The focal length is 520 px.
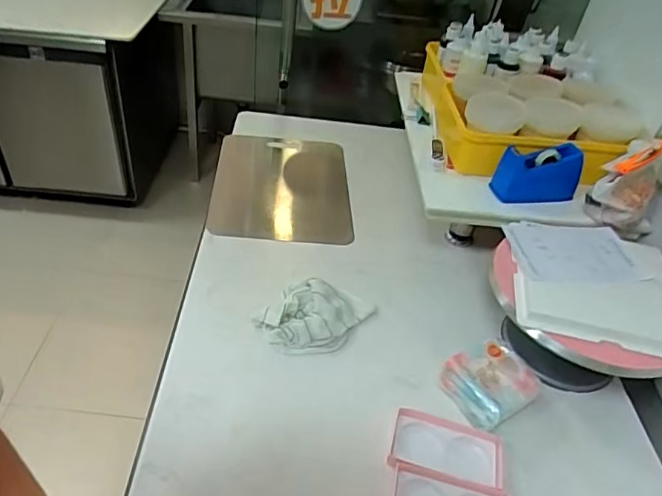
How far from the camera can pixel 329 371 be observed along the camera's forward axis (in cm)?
79.9

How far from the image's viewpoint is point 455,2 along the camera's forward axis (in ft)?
7.353

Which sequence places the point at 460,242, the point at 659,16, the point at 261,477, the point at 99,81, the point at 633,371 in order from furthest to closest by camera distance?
the point at 99,81
the point at 659,16
the point at 460,242
the point at 633,371
the point at 261,477

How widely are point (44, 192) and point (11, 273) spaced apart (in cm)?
53.4

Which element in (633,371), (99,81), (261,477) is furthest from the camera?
(99,81)

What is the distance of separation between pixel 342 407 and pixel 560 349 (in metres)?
0.316

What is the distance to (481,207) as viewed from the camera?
3.122 feet

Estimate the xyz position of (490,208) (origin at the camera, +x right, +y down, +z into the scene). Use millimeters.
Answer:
(281, -69, 951)

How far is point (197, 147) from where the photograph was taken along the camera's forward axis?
2.804 m

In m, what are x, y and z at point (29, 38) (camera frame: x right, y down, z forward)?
(-1.045, -0.725, 1.751)

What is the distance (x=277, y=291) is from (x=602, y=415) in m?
0.527

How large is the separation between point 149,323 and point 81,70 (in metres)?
0.930

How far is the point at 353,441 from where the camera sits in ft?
2.309

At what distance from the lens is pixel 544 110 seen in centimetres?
103.7

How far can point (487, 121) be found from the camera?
102.3cm

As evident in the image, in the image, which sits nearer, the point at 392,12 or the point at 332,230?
the point at 332,230

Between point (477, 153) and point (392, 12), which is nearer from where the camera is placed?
point (477, 153)

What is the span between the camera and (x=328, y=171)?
1.183m

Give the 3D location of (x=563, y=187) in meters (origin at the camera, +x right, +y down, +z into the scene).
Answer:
(0.412, -0.107, 0.968)

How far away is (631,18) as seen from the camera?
1.235m

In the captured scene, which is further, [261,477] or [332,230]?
[332,230]

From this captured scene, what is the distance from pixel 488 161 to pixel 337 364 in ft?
1.602

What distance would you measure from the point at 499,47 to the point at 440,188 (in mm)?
395
